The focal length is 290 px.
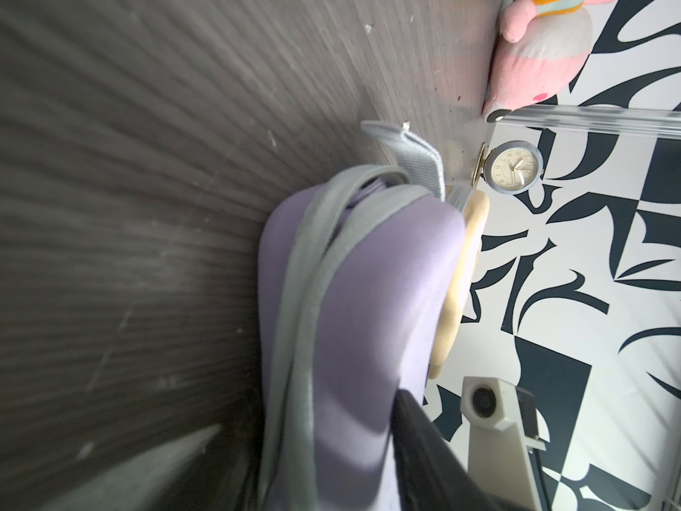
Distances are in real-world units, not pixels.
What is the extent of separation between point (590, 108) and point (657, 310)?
0.407 meters

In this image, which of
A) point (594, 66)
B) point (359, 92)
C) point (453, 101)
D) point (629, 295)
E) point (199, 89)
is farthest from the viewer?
point (629, 295)

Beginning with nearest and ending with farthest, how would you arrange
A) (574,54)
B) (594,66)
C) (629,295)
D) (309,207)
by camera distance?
(309,207)
(574,54)
(594,66)
(629,295)

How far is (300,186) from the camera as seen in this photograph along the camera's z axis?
82mm

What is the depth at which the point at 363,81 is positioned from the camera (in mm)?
96

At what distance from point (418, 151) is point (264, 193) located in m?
0.056

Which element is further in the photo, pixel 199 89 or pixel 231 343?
pixel 231 343

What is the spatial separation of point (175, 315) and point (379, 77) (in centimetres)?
10.0

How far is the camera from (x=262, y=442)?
0.077 metres

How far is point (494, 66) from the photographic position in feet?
1.133

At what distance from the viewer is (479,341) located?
0.690 m

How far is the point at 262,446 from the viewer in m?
0.077

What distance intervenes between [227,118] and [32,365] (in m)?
0.049

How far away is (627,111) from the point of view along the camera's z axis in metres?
0.623

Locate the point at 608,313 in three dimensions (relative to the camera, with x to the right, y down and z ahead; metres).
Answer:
(0.534, 0.108, 0.610)

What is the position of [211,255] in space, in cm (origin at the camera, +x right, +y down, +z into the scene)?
(-2.9, 0.0, 6.2)

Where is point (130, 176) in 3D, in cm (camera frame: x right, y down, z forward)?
(-3.3, -1.2, 4.3)

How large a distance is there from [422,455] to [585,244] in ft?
2.508

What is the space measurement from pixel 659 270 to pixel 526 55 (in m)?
0.547

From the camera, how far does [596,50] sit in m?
0.520

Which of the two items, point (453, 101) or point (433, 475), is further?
point (453, 101)

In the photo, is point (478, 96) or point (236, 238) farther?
point (478, 96)

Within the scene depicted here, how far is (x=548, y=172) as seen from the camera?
0.688 meters
